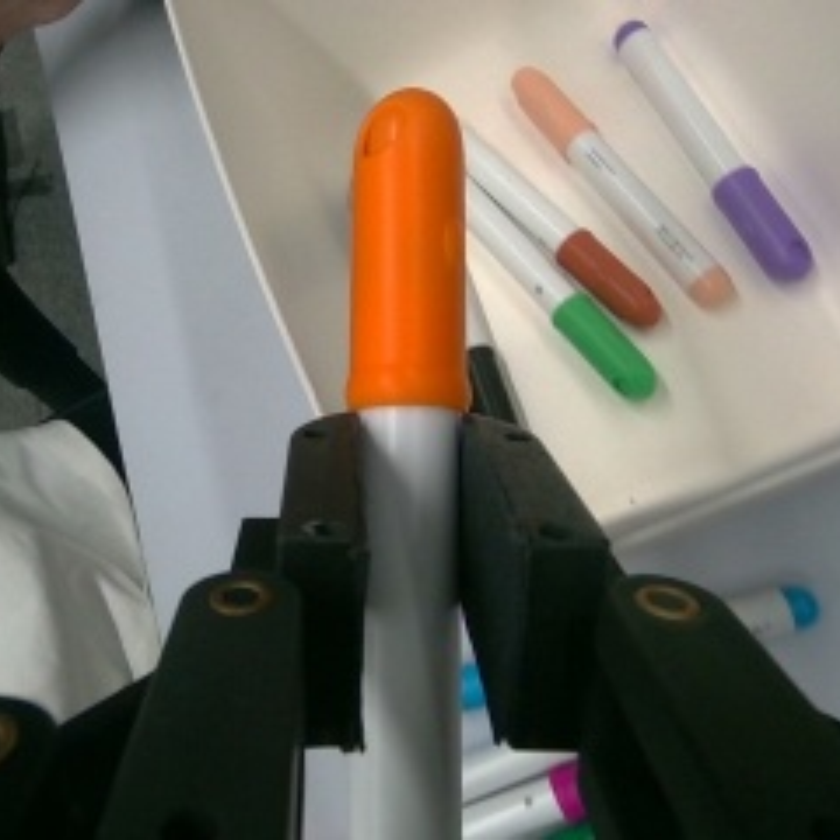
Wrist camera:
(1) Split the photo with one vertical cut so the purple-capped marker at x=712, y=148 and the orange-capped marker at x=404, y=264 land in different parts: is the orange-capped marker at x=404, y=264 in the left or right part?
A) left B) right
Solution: A)
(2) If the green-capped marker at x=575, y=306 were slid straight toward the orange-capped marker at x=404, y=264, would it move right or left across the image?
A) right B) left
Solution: B)
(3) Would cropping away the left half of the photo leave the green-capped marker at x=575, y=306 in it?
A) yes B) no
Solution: A)
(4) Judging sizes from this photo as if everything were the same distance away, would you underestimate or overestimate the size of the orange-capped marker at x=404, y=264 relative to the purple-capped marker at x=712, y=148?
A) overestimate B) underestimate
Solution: A)
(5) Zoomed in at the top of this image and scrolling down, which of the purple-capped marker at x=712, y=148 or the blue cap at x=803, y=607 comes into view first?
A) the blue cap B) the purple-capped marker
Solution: B)
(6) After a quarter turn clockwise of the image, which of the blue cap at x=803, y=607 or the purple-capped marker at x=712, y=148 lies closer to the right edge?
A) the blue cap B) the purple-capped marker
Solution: B)
